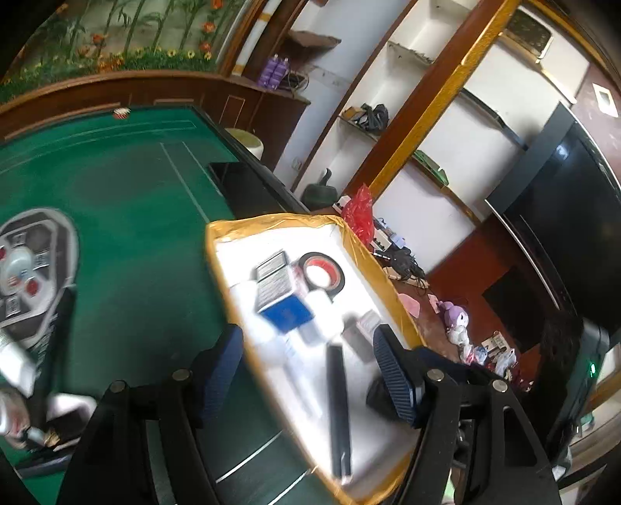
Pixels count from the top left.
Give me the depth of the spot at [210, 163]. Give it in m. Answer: About 0.330 metres
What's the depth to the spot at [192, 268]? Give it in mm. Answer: About 218 millimetres
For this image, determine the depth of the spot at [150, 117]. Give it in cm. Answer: About 34.9 centimetres
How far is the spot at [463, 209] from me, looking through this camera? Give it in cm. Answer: About 93.2 centimetres
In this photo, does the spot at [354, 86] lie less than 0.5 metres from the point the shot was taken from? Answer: No
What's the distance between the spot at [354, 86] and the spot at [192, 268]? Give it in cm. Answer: About 110.2 centimetres
